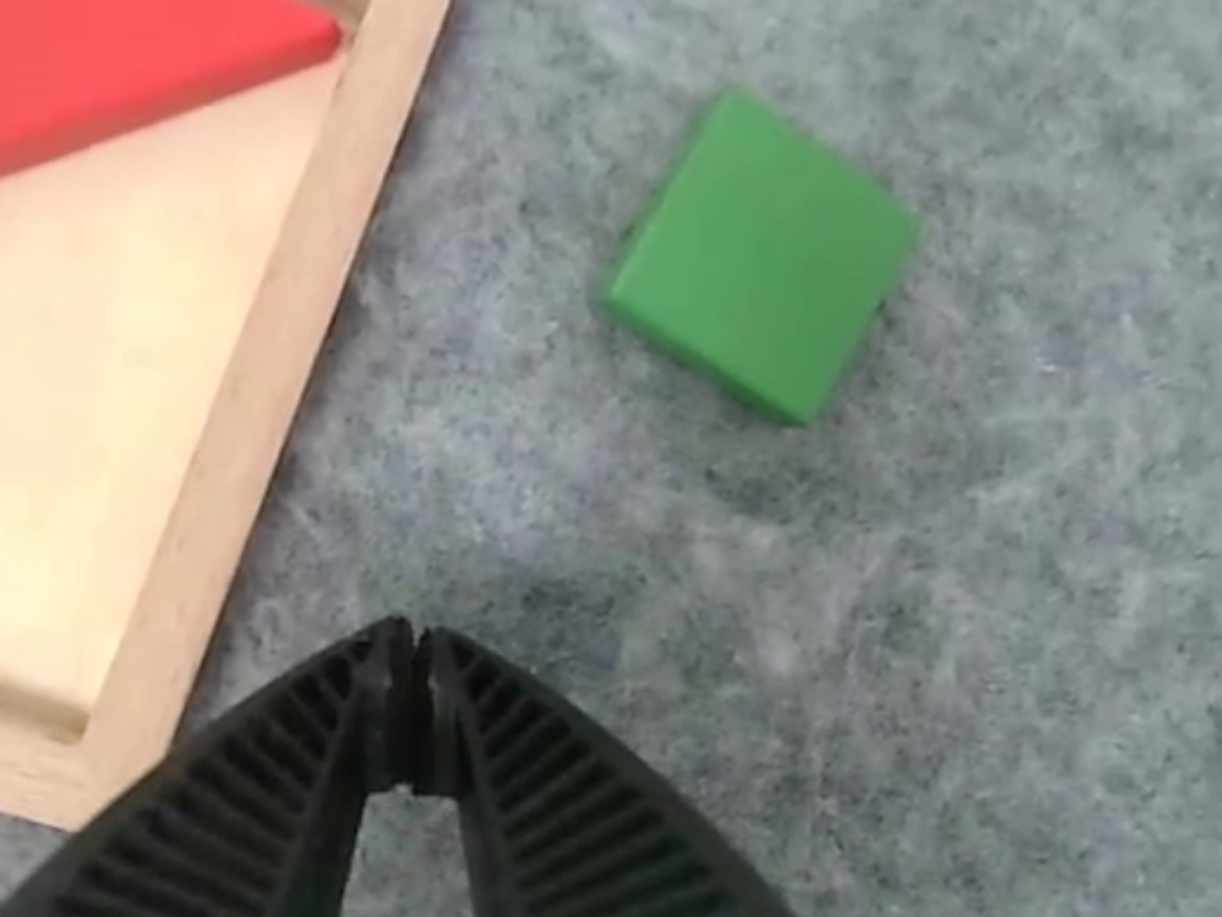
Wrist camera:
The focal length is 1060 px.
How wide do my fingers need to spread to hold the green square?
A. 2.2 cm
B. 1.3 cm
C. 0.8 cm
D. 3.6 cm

D

